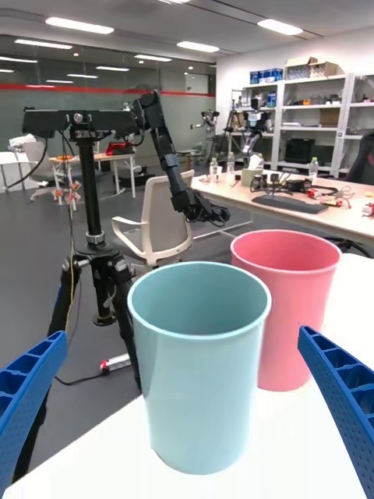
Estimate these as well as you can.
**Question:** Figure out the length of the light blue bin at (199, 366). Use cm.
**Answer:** 26.8 cm.

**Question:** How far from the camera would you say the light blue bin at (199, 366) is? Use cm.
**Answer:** 29.8 cm.

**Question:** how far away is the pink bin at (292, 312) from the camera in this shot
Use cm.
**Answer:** 42.3 cm.

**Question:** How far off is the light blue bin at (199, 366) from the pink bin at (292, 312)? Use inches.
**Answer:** 7.3 in.

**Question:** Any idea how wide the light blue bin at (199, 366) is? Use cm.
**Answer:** 13.7 cm.

